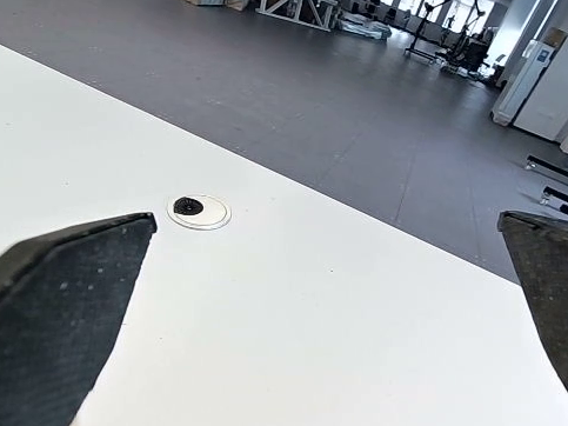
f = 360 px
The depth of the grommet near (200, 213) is 36.3 cm.
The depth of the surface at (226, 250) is 33.4 cm.
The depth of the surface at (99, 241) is 7.9 cm.
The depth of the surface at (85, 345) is 7.5 cm.
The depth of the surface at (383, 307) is 32.5 cm.
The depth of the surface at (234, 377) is 24.3 cm.
